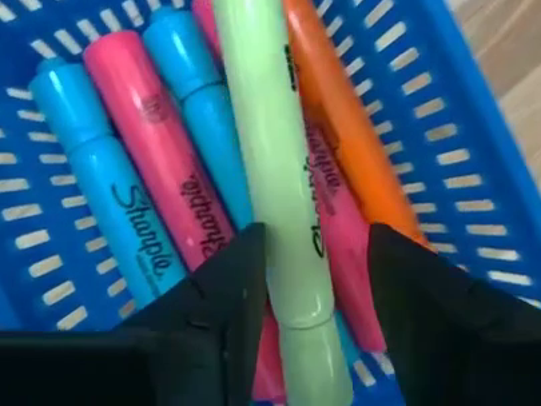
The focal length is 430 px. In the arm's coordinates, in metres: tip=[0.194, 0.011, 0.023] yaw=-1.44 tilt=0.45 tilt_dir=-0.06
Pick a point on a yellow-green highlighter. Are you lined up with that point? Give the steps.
Yellow-green highlighter: at (271, 154)
Where the gripper would land: (320, 245)
Error right in the image ~ -0.013 m
Error up in the image ~ 0.023 m
Image right, in the arm's axes = (cos(yaw), sin(yaw)) = (cos(-1.44), sin(-1.44)) = (0.130, -0.991)
Image up, in the arm's axes = (-sin(yaw), cos(yaw)) = (0.991, 0.130)
Move = error right * image right + error up * image up = -0.013 * (0.130, -0.991) + 0.023 * (0.991, 0.130) = (0.021, 0.016) m
New position = tip + move = (0.194, 0.011) + (0.021, 0.016) = (0.215, 0.027) m
Distance to move = sqrt(0.021**2 + 0.016**2) = 0.026 m
Lined up (within 0.02 m)? 0.026 >= 0.02, so no
